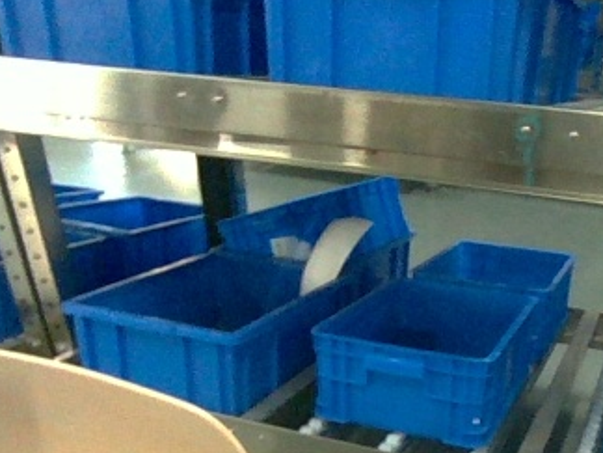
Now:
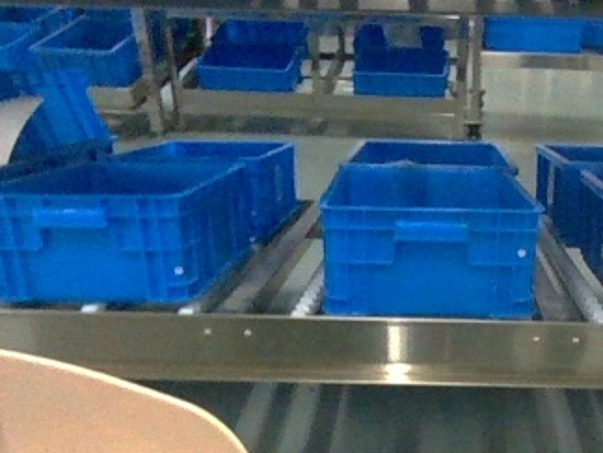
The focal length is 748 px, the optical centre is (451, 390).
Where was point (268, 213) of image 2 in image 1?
[547, 334]
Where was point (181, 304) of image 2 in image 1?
[471, 450]
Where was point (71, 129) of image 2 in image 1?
[382, 231]
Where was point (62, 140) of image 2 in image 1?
[374, 244]
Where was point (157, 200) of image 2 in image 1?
[470, 362]
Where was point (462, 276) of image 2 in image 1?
out of view
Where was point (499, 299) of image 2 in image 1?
out of view
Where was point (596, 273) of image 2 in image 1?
out of view
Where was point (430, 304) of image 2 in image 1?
out of view
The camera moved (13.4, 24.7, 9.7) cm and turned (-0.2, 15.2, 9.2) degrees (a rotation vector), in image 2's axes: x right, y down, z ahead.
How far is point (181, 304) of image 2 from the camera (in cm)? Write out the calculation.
Same point in image 1: (471, 450)
Lens distortion: small
Without the rotation = (471, 450) rotated by (0.2, -15.2, -9.2) degrees = (280, 461)
Disparity in y = 461 − 304 = 157 px
Pixels from centre = 461 − 390 = 71 px
Depth = (focal length × move down − pixels from centre × move ahead) ÷ disparity = (748 × 24.7 − 71 × 9.7) ÷ 157 = (18475.6 − 688.7) ÷ 157 = 17786.9 ÷ 157 = 113.3 cm
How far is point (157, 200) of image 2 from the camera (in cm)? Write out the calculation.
Same point in image 1: (470, 362)
Lens distortion: small
Without the rotation = (470, 362) rotated by (0.2, -15.2, -9.2) degrees = (264, 372)
Disparity in y = 372 − 200 = 172 px
Pixels from centre = 372 − 390 = -18 px
Depth = (focal length × move down − pixels from centre × move ahead) ÷ disparity = (748 × 24.7 − (-18) × 9.7) ÷ 172 = (18475.6 − (-174.6)) ÷ 172 = 18650.2 ÷ 172 = 108.4 cm
